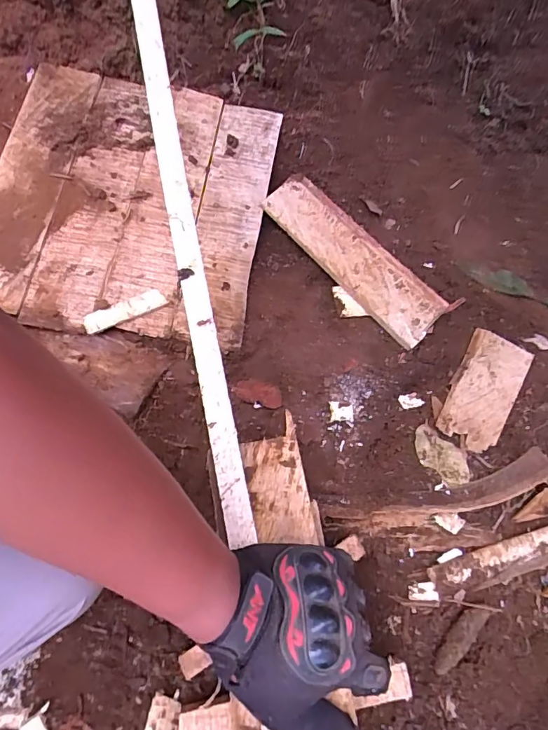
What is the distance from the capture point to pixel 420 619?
17.52 inches

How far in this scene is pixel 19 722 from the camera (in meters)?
0.386

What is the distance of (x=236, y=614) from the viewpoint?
313 millimetres

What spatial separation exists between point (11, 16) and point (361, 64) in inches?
19.95

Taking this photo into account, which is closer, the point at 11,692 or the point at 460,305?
the point at 11,692

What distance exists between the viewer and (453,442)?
54.6 centimetres

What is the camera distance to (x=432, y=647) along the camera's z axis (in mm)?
434

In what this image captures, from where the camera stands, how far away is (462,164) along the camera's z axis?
70.5cm

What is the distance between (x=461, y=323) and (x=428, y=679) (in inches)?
16.14

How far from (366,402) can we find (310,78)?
1.595 feet

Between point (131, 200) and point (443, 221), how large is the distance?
44.2 centimetres

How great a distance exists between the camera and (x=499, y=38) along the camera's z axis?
0.687 meters

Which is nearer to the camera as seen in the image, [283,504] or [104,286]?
[283,504]

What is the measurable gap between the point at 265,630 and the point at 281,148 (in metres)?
0.637

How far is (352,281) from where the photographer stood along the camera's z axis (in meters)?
0.617

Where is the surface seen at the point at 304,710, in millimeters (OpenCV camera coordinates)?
(20, 230, 316)

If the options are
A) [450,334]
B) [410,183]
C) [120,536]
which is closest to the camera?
[120,536]

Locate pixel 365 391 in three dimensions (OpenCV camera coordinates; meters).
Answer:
(0.109, 0.031, 0.566)

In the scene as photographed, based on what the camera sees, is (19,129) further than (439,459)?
Yes

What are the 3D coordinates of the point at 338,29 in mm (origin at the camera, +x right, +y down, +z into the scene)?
(92, -481, 679)

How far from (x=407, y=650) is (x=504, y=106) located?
729mm

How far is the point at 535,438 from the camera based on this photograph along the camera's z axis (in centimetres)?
57.2

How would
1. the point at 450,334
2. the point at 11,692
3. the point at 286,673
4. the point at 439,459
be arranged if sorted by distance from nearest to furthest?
the point at 286,673, the point at 11,692, the point at 439,459, the point at 450,334
